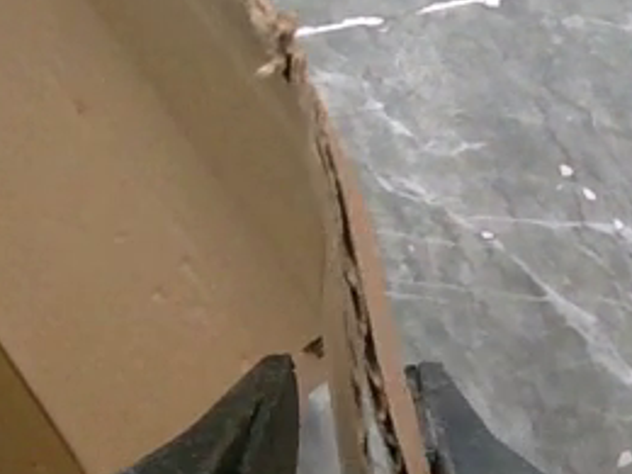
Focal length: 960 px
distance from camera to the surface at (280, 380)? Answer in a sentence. That's 143mm.
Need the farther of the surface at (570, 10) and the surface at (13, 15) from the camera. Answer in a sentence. The surface at (570, 10) is deeper.
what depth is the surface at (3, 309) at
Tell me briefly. 271mm or so.
